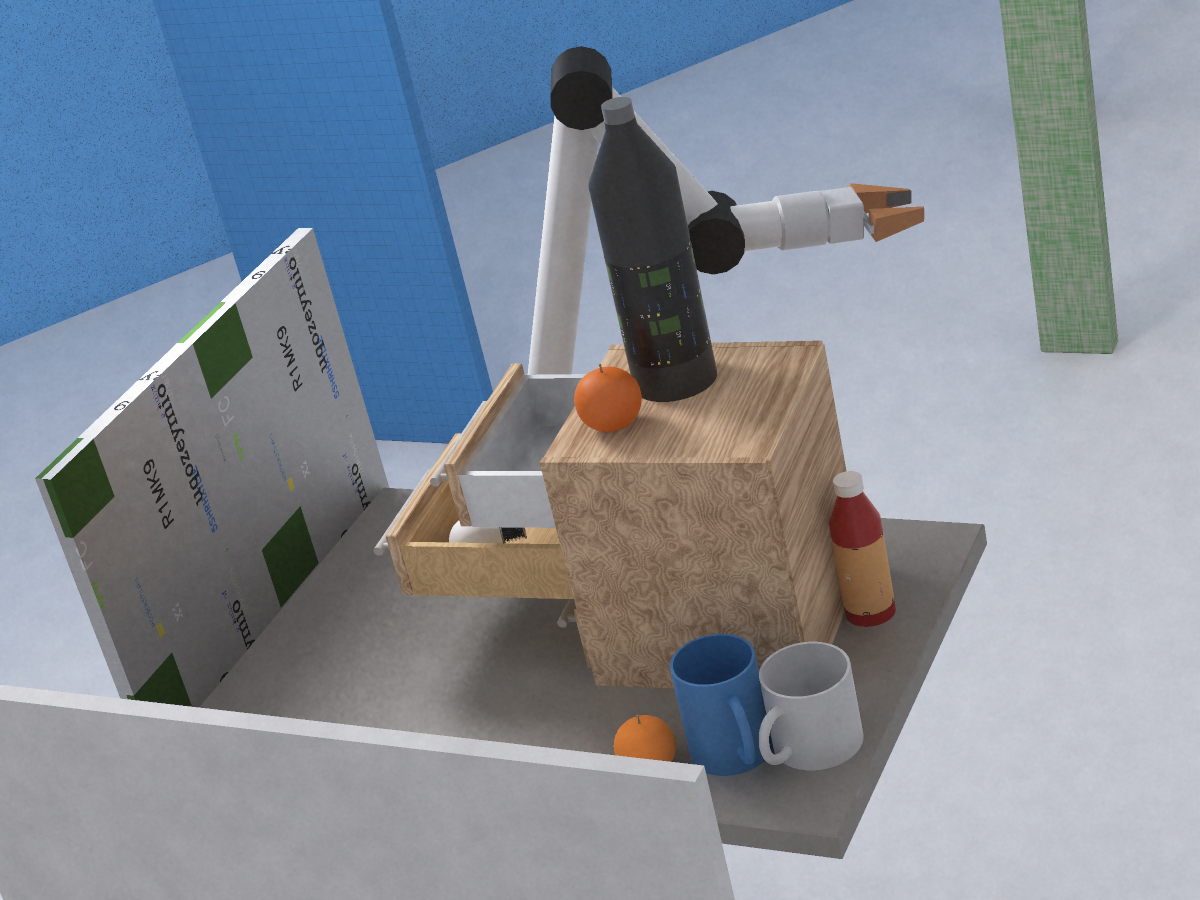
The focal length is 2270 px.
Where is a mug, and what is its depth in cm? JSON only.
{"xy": [809, 707], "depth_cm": 216.4}
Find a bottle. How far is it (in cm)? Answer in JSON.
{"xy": [860, 554], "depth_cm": 233.9}
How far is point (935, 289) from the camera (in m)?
4.498
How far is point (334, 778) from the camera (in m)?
1.950
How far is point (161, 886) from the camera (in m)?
2.139
